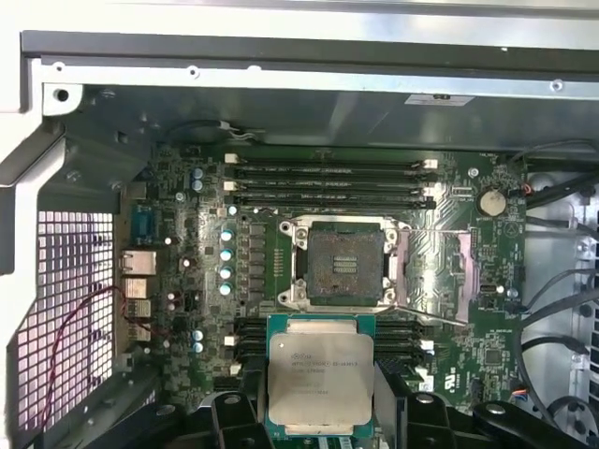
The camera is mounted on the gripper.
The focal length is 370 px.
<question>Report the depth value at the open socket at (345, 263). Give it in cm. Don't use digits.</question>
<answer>Twenty-nine centimetres</answer>
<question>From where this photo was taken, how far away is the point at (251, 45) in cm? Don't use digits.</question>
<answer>Fourteen centimetres</answer>
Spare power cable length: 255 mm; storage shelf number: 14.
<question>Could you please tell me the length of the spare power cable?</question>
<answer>255 mm</answer>
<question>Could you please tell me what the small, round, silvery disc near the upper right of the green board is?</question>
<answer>A coin cell battery</answer>
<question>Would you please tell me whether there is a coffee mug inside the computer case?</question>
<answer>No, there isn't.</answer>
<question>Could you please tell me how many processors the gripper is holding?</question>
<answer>The gripper is holding one processor.</answer>
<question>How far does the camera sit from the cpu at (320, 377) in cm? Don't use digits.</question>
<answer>Fifteen centimetres</answer>
